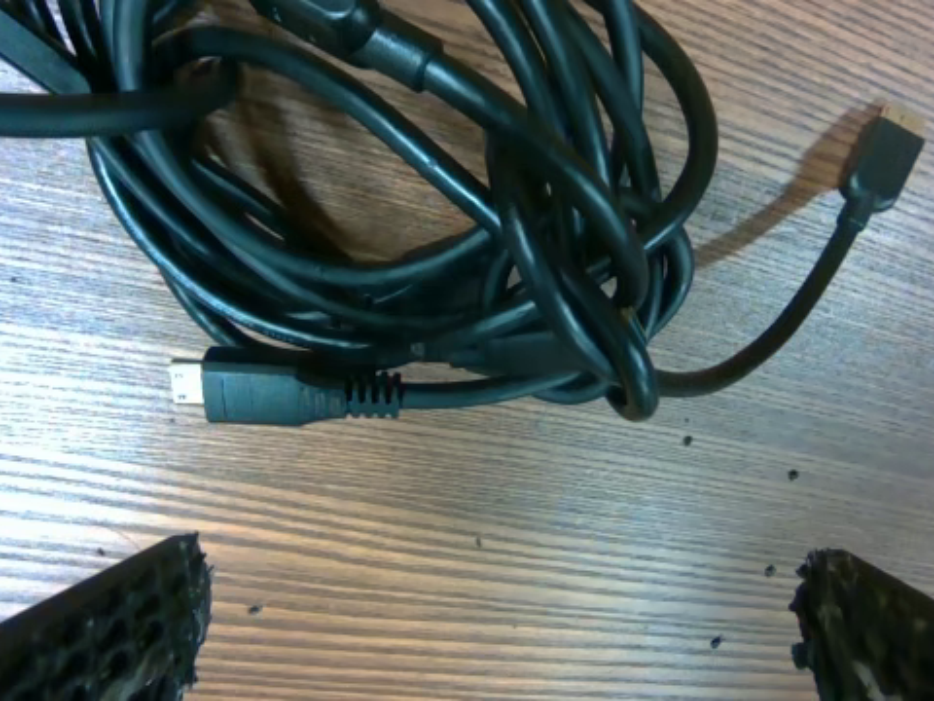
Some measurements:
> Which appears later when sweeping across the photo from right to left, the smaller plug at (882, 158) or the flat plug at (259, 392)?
The flat plug
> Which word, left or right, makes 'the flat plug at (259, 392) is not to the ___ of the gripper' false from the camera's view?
Left
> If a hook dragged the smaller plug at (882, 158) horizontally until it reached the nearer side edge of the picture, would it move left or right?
Right
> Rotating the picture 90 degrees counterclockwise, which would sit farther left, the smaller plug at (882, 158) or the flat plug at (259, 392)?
The smaller plug
